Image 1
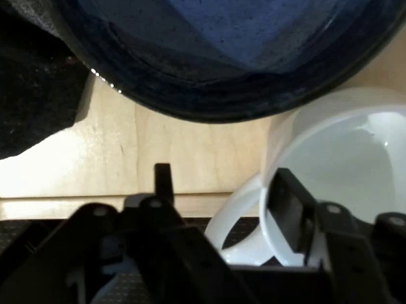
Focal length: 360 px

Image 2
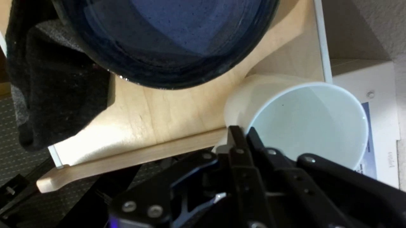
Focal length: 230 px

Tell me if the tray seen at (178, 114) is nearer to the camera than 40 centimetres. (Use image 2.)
yes
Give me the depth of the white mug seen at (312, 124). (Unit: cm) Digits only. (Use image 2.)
21.3
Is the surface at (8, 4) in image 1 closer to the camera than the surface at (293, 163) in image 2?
no
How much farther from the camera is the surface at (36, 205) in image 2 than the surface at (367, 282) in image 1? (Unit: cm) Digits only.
111.1
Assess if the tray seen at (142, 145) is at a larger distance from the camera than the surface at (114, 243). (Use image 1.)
yes
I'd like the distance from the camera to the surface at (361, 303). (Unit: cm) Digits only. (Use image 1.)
7.8
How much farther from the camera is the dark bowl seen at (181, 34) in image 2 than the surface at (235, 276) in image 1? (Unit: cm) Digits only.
16.0
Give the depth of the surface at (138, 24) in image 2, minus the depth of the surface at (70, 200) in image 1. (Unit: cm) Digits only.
-4.6
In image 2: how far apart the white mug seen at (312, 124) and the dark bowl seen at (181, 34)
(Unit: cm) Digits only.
15.7
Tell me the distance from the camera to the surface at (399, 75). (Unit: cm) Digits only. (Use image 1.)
24.4
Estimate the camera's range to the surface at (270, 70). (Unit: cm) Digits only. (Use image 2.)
26.7
